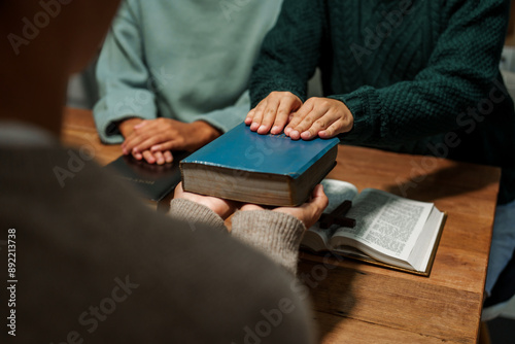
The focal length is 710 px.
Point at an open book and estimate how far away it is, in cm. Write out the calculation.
Position in the image: (380, 229)
Edge pixels: (311, 227), (438, 239)
Apparent size = √((438 − 311)² + (239 − 227)²) = 128 px
Actual size ≈ 20.1 cm
Distance from the camera = focal length × actual size / apparent size = 710 × 20.1 / 128 = 111.5 cm
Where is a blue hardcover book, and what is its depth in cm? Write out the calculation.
Position in the image: (259, 168)
Edge pixels: (182, 170), (335, 164)
Apparent size = √((335 − 182)² + (170 − 164)²) = 153 px
Actual size ≈ 21.8 cm
Distance from the camera = focal length × actual size / apparent size = 710 × 21.8 / 153 = 101.2 cm
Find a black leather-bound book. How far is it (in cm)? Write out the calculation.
Position in the image: (149, 175)
Edge pixels: (106, 167), (179, 178)
Apparent size = √((179 − 106)² + (178 − 167)²) = 74 px
Actual size ≈ 13.7 cm
Distance from the camera = focal length × actual size / apparent size = 710 × 13.7 / 74 = 131.4 cm
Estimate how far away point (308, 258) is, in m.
1.111
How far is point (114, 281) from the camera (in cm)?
68.9
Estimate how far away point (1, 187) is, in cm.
65.7
